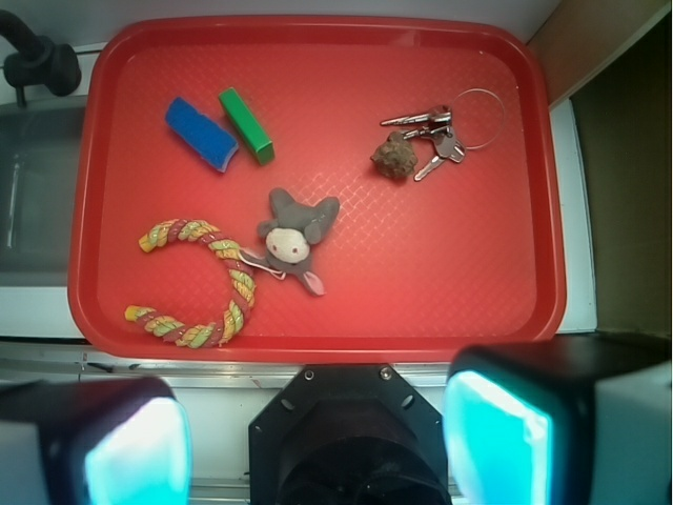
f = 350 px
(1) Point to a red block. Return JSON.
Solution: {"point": null}
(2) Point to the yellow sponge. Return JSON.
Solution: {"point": null}
